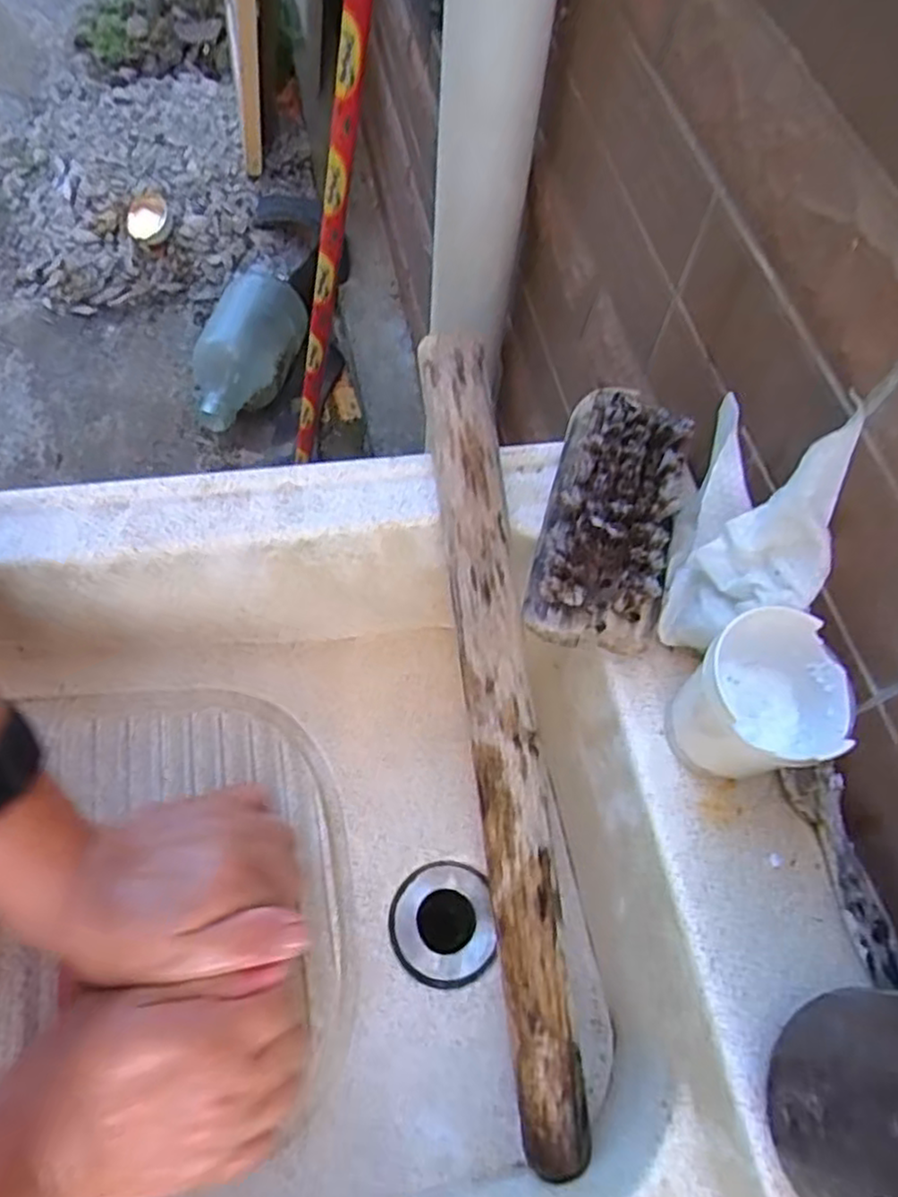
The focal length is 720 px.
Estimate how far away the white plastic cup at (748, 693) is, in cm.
30.8
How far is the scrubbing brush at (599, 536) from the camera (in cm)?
36.6
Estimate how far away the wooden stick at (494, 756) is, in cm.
35.5
